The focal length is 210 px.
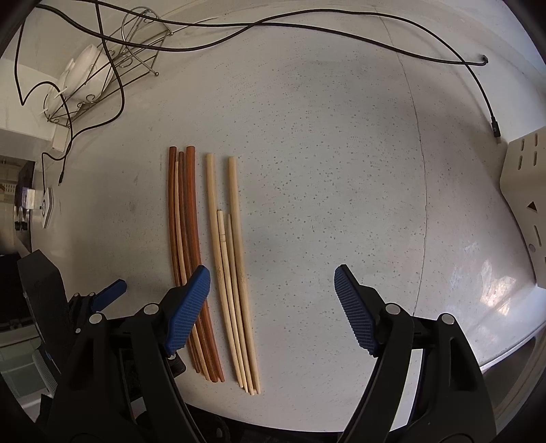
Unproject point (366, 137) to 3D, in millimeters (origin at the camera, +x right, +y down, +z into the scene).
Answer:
(79, -64, 153)

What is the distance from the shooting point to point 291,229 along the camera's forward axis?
6.52 inches

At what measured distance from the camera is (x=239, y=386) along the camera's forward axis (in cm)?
17.2

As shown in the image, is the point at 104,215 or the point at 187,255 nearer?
the point at 187,255

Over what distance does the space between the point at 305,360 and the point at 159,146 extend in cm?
26.4

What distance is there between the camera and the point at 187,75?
0.631 ft

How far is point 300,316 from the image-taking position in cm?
16.3

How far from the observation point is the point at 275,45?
6.69 inches

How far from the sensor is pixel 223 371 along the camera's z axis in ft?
0.58

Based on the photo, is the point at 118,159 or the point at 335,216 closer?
the point at 335,216

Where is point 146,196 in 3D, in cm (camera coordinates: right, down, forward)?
(-13.6, -2.1, 19.9)

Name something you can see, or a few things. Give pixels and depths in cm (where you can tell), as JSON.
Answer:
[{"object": "brown chopsticks", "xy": [186, 238], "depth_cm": 18.1}, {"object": "cream slotted block", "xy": [526, 211]}, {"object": "pale chopsticks", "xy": [226, 260], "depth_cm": 17.4}]

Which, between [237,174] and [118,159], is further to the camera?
[118,159]

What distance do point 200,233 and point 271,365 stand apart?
0.15 meters

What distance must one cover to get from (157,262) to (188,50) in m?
0.26

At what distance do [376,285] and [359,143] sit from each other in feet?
0.39

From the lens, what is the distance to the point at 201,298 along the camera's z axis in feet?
0.32

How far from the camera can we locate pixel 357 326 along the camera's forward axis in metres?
0.08
